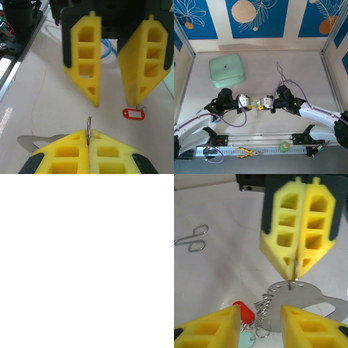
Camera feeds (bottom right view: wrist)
Prompt: In a straight line, how far is the pale green tag at 246,340 from the fingertips? Reply in plain English.
Response: Right now, the pale green tag at 246,340 is 6.1 inches from the gripper tips.

Prompt: Given the gripper's current pointing direction, how far ahead of the fingertips is the keys at 266,309? Reply in plain English.
Response: The remaining forward travel before the fingers are even with the keys at 266,309 is 1.4 inches.

Prompt: What left-right shift would put the TCP in line with the keys at 266,309? Reply in plain English.
Response: The left-right offset of the keys at 266,309 with respect to the end effector is 0.3 inches to the right.

